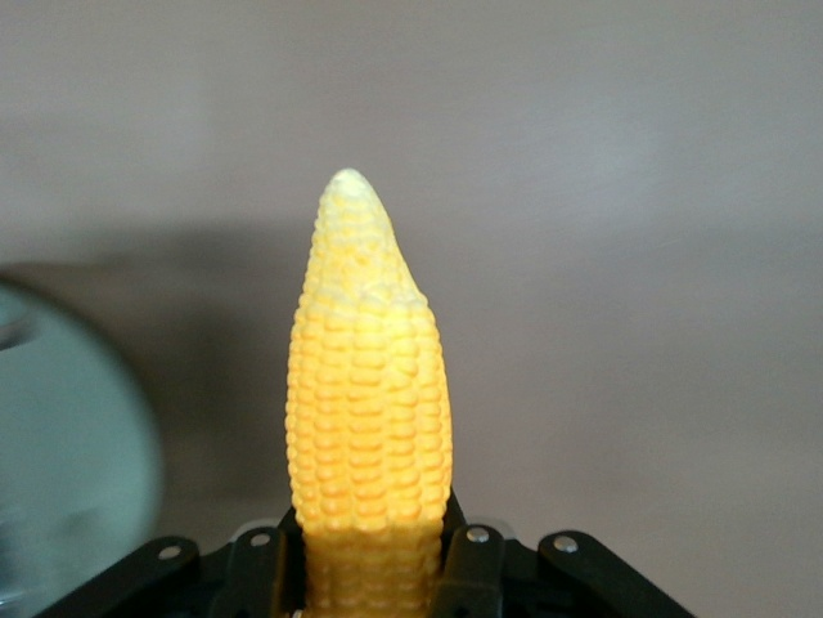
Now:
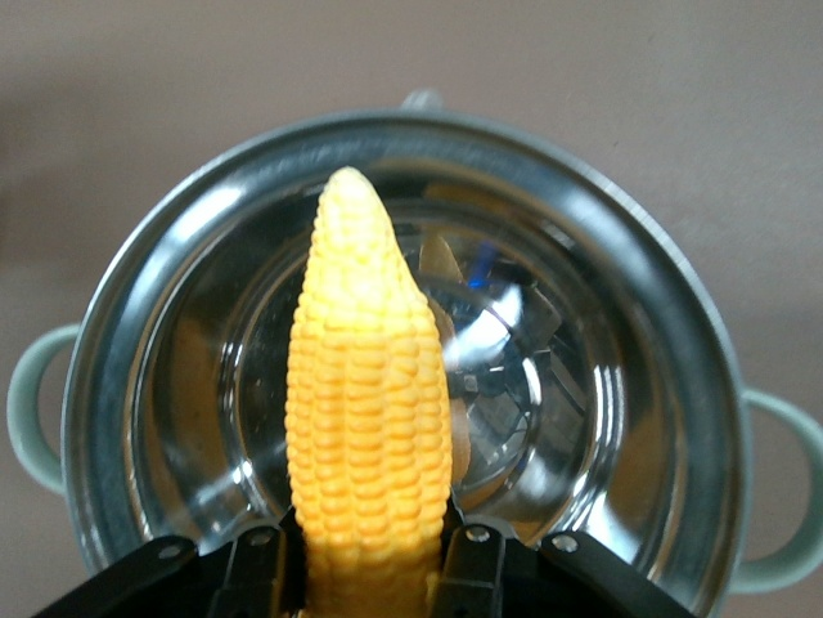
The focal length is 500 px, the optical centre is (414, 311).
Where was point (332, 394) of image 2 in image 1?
moved
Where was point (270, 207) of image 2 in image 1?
out of view
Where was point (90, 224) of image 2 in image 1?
out of view
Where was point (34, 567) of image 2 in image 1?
out of view
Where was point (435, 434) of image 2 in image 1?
moved
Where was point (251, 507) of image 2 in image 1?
out of view
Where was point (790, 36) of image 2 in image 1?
[299, 190]
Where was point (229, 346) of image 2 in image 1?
out of view
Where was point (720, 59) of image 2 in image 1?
[244, 199]
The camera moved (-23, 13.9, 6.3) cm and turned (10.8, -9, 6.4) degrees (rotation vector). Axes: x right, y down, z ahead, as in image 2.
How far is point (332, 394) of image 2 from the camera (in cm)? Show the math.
Same point in image 1: it moved, so can't triangulate
Depth ≈ 11.4 cm
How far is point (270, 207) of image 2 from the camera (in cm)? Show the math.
Same point in image 1: out of view, so can't triangulate
Depth ≈ 17.6 cm
